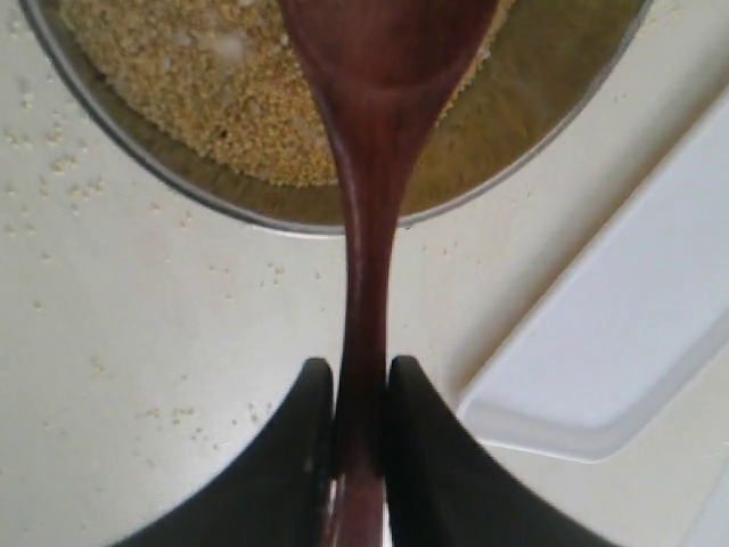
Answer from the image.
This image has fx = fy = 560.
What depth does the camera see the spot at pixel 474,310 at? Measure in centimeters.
The camera is 28.6 cm from the spot at pixel 474,310.
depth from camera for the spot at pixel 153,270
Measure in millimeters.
Approximately 203 mm.
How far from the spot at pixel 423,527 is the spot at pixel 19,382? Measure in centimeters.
About 19.4 cm.
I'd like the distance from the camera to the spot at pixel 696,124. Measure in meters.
The spot at pixel 696,124 sits about 0.262 m away.
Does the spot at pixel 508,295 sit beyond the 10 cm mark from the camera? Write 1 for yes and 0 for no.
1
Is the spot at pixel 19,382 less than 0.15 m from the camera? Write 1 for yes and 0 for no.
0
